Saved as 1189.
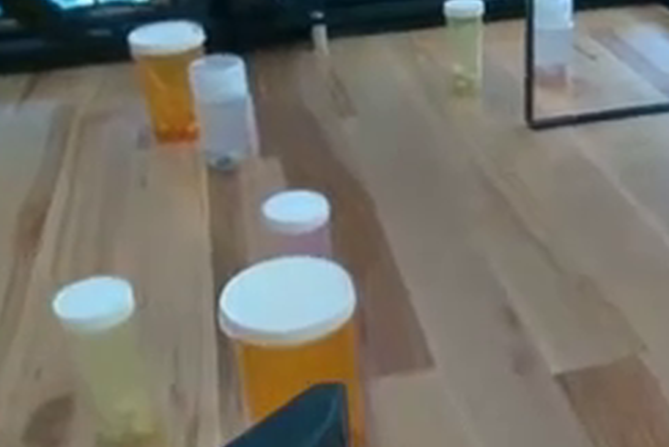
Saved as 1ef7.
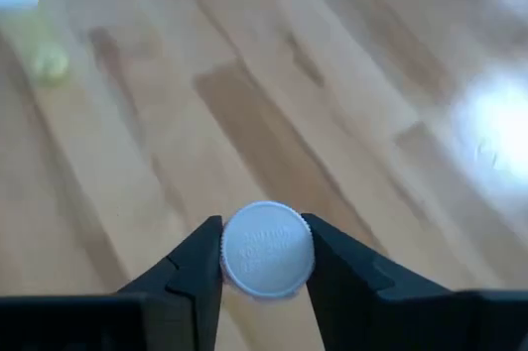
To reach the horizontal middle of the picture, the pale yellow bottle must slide right.
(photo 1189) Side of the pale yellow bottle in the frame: left.
